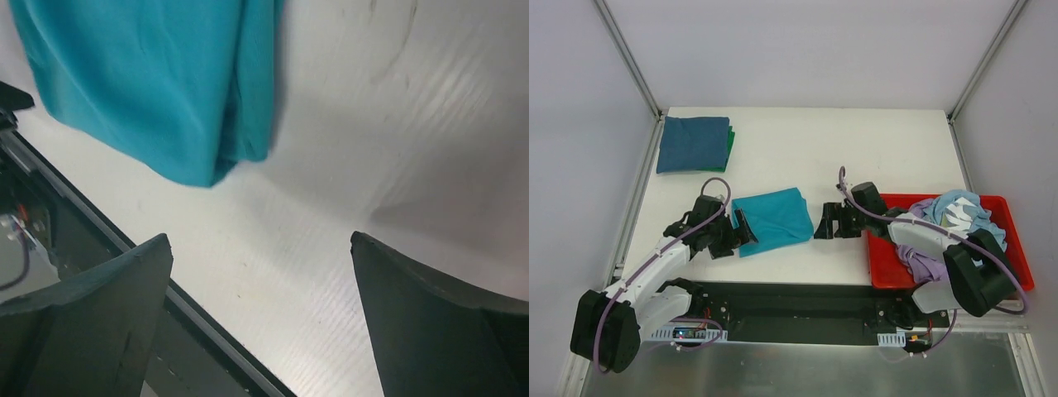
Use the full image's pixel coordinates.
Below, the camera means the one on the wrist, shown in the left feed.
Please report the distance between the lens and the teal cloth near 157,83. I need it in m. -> 0.180m
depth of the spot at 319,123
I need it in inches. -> 6.3in
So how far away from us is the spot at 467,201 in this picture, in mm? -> 132mm
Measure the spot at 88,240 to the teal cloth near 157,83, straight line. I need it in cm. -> 23.6cm
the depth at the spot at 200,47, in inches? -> 6.0in
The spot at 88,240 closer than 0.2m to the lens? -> No
